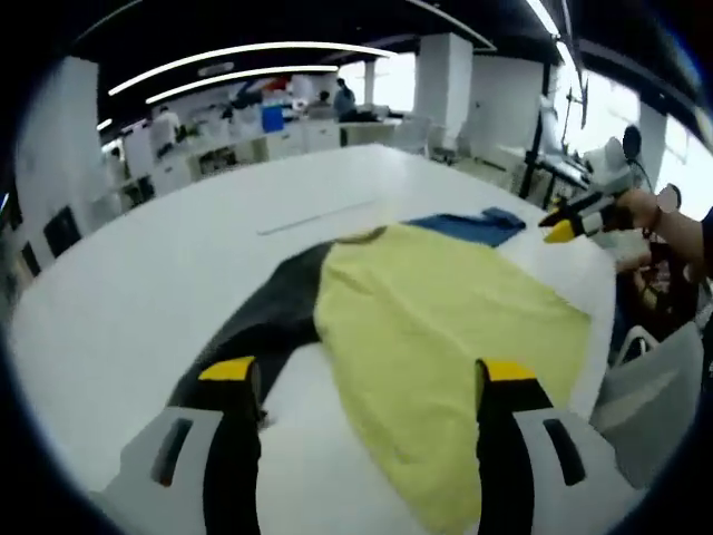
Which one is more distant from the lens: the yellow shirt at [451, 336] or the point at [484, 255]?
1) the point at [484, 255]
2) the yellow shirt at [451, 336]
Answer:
1) the point at [484, 255]
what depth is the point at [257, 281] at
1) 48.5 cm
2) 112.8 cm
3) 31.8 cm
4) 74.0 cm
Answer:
3) 31.8 cm
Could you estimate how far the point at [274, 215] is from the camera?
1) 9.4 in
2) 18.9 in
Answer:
2) 18.9 in
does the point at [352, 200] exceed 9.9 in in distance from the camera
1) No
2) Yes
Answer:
2) Yes
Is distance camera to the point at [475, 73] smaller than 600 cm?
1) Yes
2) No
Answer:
1) Yes
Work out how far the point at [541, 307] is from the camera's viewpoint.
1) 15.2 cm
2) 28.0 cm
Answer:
2) 28.0 cm
